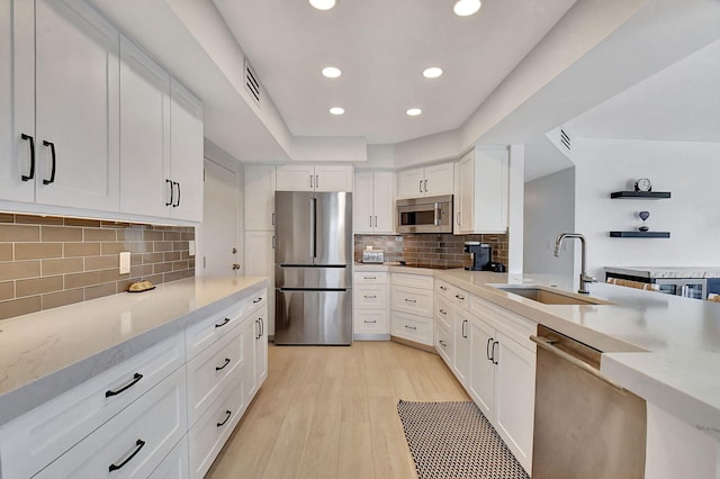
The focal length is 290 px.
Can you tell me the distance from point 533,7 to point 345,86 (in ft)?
4.23

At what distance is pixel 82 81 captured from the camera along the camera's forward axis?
110 centimetres

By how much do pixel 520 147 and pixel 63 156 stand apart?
10.9 feet

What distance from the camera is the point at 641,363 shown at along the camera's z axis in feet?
2.30

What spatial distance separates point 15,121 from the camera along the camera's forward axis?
0.87 metres

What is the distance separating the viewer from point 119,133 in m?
1.27

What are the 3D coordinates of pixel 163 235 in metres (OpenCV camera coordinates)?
(-1.37, -0.03, 2.05)

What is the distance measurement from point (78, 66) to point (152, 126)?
0.41 meters

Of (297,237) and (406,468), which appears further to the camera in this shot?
(297,237)

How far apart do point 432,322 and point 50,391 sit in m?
3.08

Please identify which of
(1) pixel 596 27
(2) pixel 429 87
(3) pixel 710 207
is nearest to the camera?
(1) pixel 596 27

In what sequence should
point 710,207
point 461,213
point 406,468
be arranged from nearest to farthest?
point 406,468, point 461,213, point 710,207

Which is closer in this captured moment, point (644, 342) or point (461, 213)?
point (644, 342)

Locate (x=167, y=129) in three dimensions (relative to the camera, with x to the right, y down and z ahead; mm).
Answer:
(-1058, -602, 1607)

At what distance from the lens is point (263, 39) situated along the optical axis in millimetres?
1755

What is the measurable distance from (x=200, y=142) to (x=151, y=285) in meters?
0.96

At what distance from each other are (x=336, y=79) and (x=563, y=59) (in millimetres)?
1440

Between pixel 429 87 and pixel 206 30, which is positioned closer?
pixel 206 30

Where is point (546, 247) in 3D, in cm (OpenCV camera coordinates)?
(277, 13, 436)

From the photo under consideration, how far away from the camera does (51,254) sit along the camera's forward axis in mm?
1260

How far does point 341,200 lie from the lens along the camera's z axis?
3396 mm

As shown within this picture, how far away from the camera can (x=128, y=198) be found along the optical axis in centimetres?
133

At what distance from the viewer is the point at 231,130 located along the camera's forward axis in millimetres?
2506
